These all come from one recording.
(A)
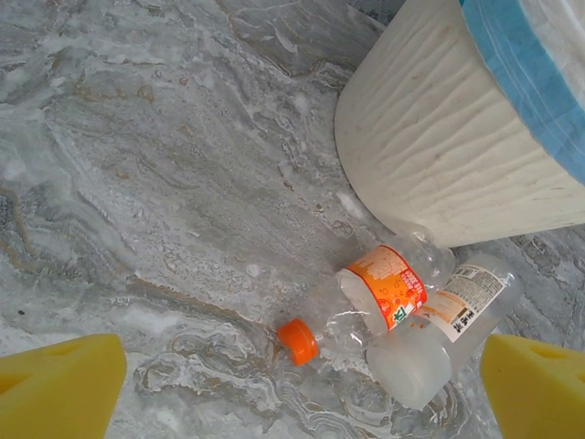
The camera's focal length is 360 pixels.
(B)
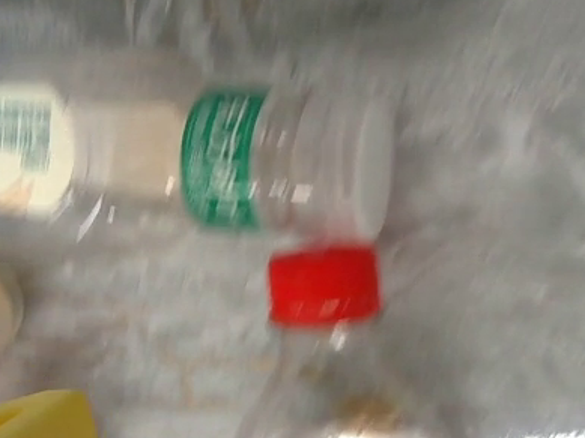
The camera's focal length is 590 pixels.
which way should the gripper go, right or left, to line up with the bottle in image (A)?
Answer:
right
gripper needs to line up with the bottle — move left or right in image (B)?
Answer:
left
